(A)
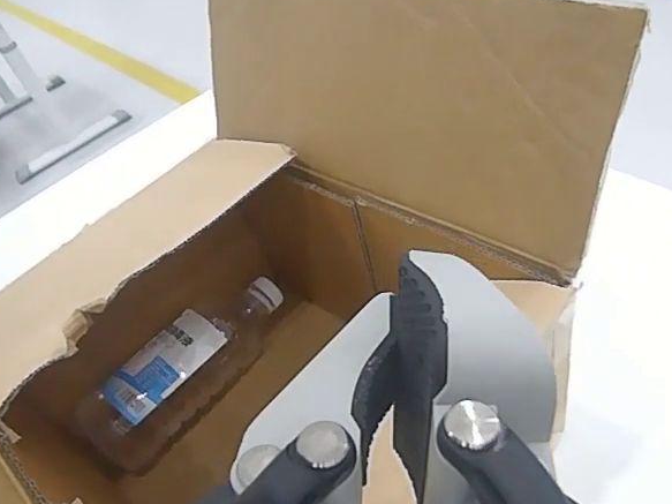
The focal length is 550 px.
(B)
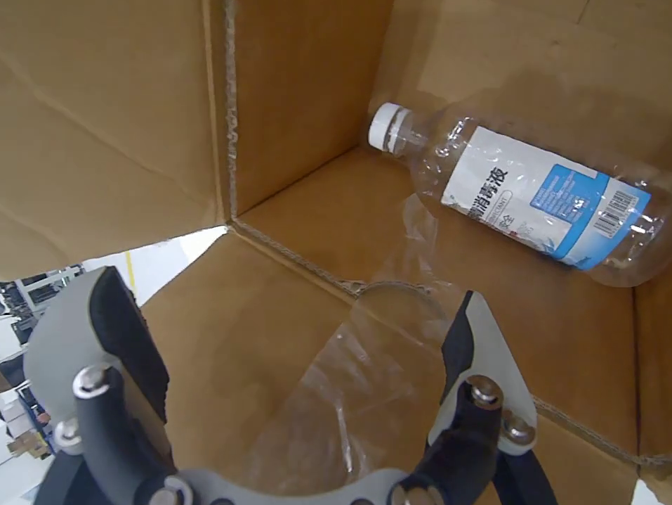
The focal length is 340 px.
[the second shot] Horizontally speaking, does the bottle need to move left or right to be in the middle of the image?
Left.

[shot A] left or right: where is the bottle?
Left.

